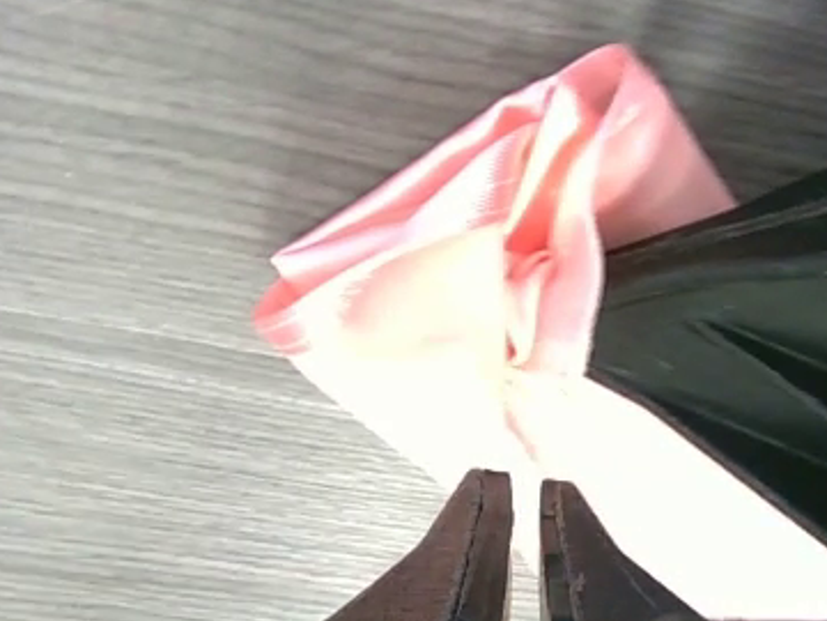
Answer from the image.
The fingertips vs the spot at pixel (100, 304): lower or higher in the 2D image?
In the 2D image, the fingertips appear lower than the spot at pixel (100, 304).
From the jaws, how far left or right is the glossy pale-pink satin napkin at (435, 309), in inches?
It's 0.6 inches to the left.
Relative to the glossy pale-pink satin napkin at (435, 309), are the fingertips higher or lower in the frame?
The fingertips are lower in the frame.
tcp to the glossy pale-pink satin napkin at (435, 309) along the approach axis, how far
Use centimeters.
3.4 centimeters forward.
